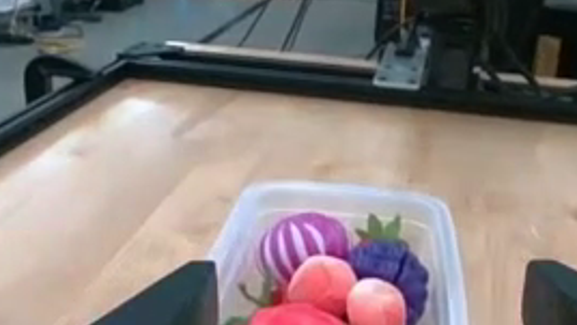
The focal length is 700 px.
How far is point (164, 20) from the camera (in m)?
4.079
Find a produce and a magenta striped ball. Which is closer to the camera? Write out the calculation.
Produce: at (324, 278), depth ≈ 33.2 cm
Magenta striped ball: at (304, 235), depth ≈ 37.9 cm
Depths: 33.2 < 37.9
Closer to the camera: produce
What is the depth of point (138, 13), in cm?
418.8
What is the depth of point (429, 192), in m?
0.543
